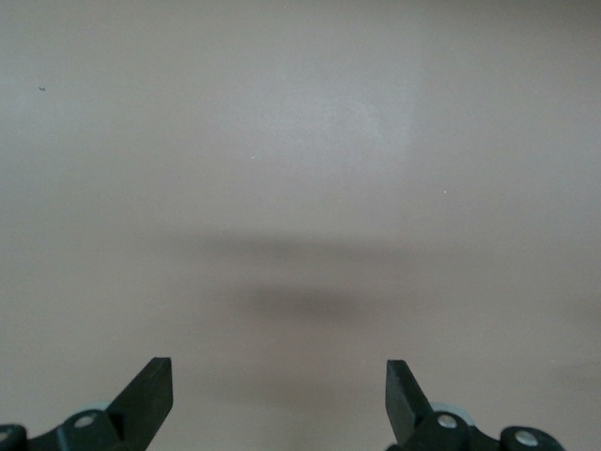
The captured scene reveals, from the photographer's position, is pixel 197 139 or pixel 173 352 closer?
pixel 197 139

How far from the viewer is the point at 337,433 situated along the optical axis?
1.891 ft

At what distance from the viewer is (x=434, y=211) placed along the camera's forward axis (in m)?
0.51

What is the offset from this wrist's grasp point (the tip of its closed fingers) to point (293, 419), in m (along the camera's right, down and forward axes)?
(-0.006, 0.239, 0.410)

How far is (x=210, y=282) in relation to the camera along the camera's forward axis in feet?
1.77

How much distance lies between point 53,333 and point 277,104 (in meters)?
0.49

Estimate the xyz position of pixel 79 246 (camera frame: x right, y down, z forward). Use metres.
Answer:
(-0.334, 0.025, 0.539)

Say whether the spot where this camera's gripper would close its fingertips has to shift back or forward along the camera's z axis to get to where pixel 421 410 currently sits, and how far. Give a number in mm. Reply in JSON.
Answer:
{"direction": "back", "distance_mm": 50}

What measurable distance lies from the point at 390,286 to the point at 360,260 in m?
0.06

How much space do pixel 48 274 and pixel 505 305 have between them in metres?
0.69

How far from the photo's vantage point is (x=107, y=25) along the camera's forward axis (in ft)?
1.59

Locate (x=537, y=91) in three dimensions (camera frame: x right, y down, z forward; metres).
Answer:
(0.310, -0.183, 0.478)

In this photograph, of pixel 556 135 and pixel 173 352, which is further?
pixel 173 352

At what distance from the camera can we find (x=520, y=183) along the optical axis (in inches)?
19.65

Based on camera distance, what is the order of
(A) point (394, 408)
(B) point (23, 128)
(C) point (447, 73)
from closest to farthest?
(A) point (394, 408), (C) point (447, 73), (B) point (23, 128)

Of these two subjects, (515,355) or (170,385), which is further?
(515,355)

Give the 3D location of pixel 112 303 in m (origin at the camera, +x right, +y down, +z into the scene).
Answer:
(-0.292, 0.112, 0.552)

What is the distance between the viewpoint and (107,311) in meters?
0.56

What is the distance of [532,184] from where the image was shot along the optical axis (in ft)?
1.64

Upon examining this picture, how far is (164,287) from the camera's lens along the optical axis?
0.55 metres

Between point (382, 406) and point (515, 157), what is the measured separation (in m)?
0.42

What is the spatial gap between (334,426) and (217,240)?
34.7 centimetres

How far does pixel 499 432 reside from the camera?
566mm

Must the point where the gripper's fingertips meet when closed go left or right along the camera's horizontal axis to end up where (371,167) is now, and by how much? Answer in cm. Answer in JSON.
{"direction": "right", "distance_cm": 10.4}

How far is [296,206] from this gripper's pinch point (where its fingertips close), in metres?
0.36

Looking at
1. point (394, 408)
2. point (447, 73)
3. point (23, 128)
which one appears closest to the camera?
point (394, 408)

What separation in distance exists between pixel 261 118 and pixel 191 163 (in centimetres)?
11.8
